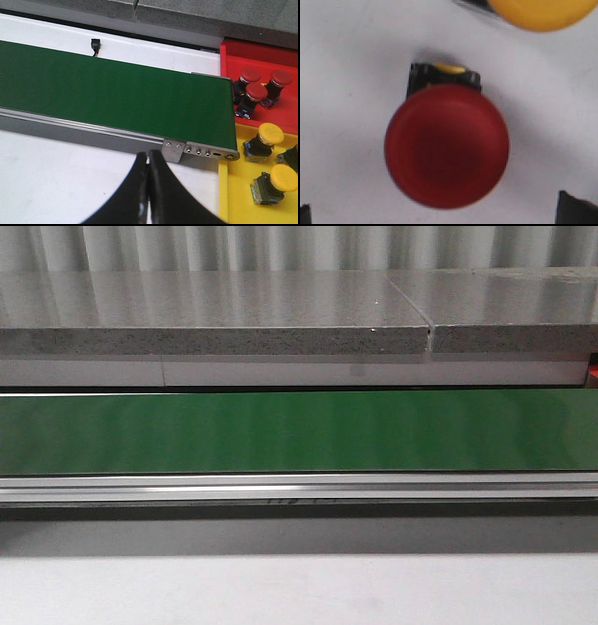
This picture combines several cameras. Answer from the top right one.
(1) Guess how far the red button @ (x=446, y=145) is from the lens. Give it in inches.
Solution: approx. 5.0 in
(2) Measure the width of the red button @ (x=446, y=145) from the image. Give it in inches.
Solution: approx. 1.5 in
